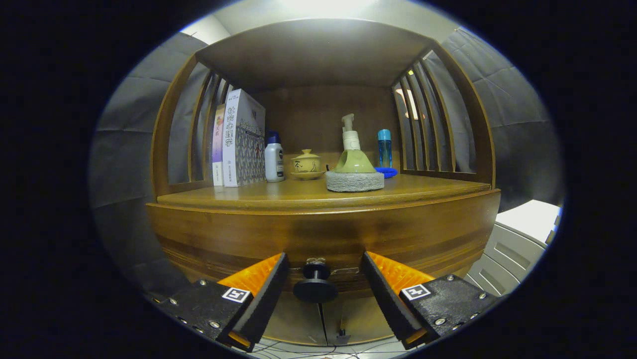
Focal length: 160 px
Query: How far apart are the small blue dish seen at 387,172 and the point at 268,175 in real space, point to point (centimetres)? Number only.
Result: 26.4
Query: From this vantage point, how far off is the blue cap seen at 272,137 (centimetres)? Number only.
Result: 35.8
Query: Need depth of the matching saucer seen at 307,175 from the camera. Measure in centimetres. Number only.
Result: 36.7
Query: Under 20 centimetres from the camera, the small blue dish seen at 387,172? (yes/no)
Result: No
